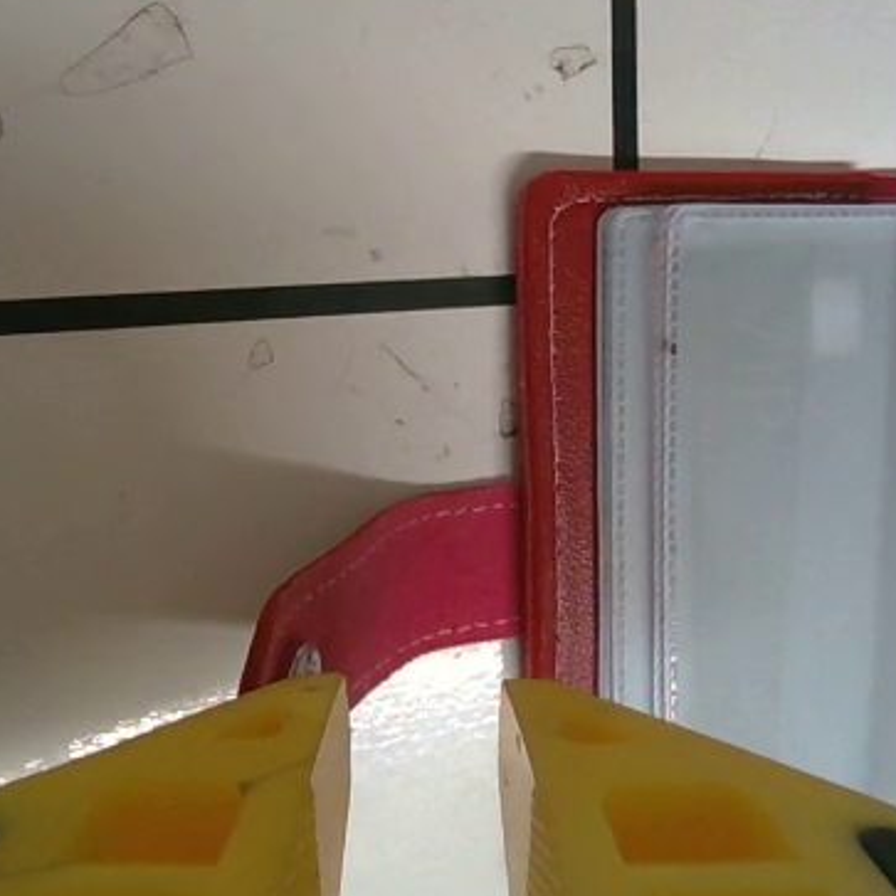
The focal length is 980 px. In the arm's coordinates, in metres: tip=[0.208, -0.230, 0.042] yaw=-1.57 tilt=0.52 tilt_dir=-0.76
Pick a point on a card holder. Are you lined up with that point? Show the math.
Card holder: pixel (559, 413)
Where the gripper would land: (335, 623)
Gap right in the image ≈ 0.030 m
Gap up in the image ≈ 0.024 m
Image right, in the arm's axes = (cos(yaw), sin(yaw)) = (cos(-1.57), sin(-1.57)) = (0.001, -1.000)
Image up, in the arm's axes = (-sin(yaw), cos(yaw)) = (1.000, 0.001)
Move = gap right * image right + gap up * image up = 0.030 * (0.001, -1.000) + 0.024 * (1.000, 0.001) = (0.024, -0.030) m
Target = tip + move = (0.208, -0.230) + (0.024, -0.030) = (0.232, -0.260) m
Length of the move = sqrt(0.024^2 + (-0.030)^2) = 0.038 m
Lined up (within 0.02 m)? 0.038 >= 0.02, so no
